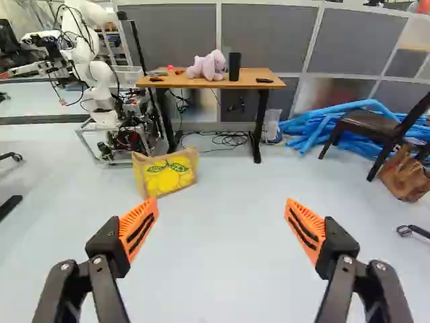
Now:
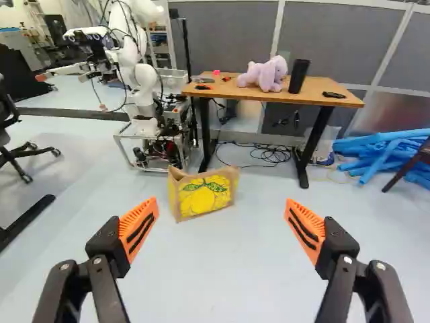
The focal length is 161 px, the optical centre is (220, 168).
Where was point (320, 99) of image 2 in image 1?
[253, 84]
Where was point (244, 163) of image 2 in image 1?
[207, 149]
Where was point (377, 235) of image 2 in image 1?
[313, 190]
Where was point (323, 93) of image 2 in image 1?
[256, 80]
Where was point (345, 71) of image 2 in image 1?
[279, 62]
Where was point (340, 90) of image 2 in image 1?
[272, 77]
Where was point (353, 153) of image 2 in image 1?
[297, 131]
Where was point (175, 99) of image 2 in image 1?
[134, 94]
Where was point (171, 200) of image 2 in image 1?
[139, 184]
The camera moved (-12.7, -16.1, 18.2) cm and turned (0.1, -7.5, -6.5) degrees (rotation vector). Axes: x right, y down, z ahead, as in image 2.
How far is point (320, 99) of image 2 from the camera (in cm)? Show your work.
Same point in image 1: (253, 84)
Lens distortion: small
With the camera's turn undone = (253, 84) rotated by (-0.1, 7.5, 6.5) degrees = (285, 87)
Parallax in x = 285 - 320 = -35 px
Pixels from centre = 285 - 220 = 65 px
Depth = (focal length * move right - pixels from centre * move ahead) / parallax = (161 * (-12.7) - 65 * 18.2) / (-35) = (-2044.7 - 1183) / (-35) = -3227.7 / (-35) = 92.2 cm
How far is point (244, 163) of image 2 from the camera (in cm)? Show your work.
Same point in image 1: (207, 149)
Lens distortion: small
With the camera's turn undone = (207, 149) rotated by (-0.1, 7.5, 6.5) degrees = (230, 149)
Parallax in x = 230 - 244 = -14 px
Pixels from centre = 230 - 220 = 10 px
Depth = (focal length * move right - pixels from centre * move ahead) / parallax = (161 * (-12.7) - 10 * 18.2) / (-14) = (-2044.7 - 182) / (-14) = -2226.7 / (-14) = 159.0 cm
